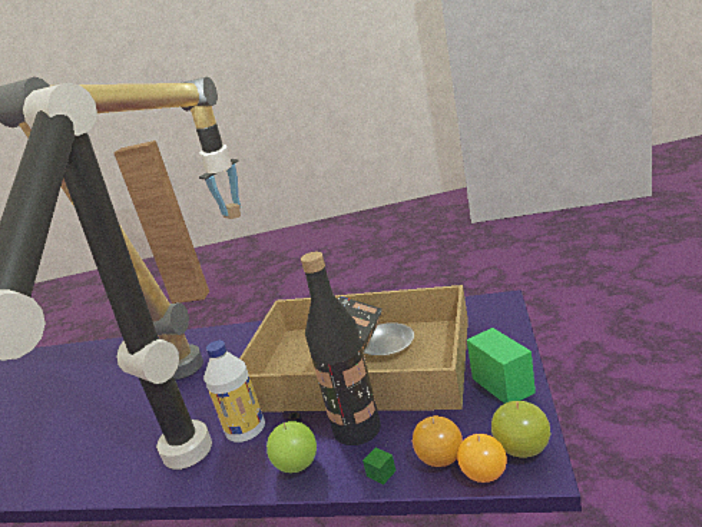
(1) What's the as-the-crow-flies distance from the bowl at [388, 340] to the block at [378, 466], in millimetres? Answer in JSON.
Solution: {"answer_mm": 344}
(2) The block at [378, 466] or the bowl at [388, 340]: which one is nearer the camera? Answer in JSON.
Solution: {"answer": "block"}
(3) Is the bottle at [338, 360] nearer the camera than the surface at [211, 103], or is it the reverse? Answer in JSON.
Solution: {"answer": "bottle at [338, 360]"}
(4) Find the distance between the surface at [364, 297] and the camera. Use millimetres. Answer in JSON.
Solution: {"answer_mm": 1143}
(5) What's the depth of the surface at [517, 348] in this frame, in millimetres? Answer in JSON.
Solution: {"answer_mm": 879}
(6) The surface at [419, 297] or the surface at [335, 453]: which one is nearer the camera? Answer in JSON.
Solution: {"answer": "surface at [335, 453]"}
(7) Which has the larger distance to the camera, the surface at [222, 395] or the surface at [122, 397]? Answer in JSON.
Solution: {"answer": "surface at [122, 397]"}
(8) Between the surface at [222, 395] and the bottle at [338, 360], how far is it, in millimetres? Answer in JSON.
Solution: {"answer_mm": 214}
